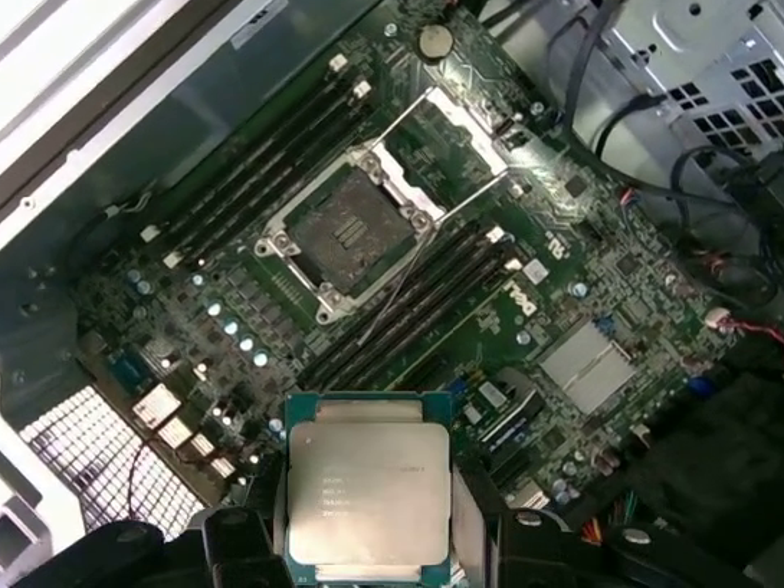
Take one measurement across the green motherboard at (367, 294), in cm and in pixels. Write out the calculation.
Real span ≈ 29.2 cm
Edges: (232, 138), (547, 502)
Span in the image = sqrt((547 - 232)^2 + (502 - 138)^2) = 481 px
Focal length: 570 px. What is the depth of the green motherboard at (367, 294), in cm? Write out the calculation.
Depth = focal length * real span / span in the image = 570 * 29.2 / 481 = 34.6 cm
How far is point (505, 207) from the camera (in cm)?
34.9
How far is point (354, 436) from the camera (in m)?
0.151
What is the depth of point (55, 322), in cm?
27.6
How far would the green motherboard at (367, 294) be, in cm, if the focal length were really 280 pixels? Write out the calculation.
Depth = focal length * real span / span in the image = 280 * 29.2 / 481 = 17.0 cm
